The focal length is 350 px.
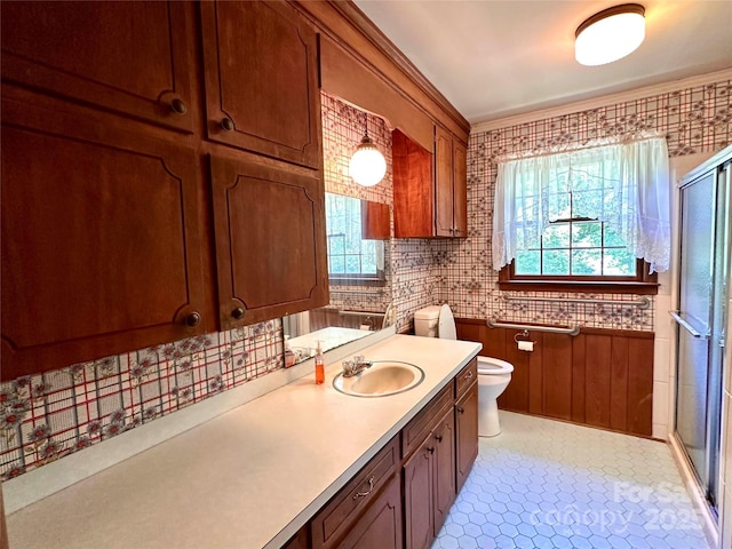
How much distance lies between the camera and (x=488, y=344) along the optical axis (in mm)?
2965

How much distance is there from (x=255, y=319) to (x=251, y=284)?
11cm

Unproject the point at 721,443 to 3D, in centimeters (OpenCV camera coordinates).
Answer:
(153, 73, 152)

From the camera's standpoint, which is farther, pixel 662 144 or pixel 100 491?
pixel 662 144

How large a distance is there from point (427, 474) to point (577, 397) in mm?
1756

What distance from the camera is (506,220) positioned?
2.76 metres

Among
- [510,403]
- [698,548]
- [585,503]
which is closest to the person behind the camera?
[698,548]

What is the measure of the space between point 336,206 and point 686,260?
2139 mm

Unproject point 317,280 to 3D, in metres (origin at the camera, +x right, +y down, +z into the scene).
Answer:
(-0.17, 0.02, 1.27)

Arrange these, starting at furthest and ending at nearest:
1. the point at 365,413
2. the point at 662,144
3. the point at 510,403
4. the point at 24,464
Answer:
1. the point at 510,403
2. the point at 662,144
3. the point at 365,413
4. the point at 24,464

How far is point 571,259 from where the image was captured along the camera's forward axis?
8.71ft

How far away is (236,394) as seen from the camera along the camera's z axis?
53.3 inches

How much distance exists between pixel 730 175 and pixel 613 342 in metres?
1.40

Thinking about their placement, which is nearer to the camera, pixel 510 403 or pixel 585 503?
pixel 585 503

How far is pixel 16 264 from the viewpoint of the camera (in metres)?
0.60

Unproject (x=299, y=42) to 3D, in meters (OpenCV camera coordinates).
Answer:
(-0.23, -0.79, 1.21)

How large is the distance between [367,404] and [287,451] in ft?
1.28

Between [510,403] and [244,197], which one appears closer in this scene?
[244,197]

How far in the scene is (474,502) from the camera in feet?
6.36

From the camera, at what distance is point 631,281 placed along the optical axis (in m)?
2.44

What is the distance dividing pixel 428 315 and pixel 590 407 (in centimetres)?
138

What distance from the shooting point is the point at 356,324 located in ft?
6.82

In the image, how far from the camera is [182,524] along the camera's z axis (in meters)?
0.78
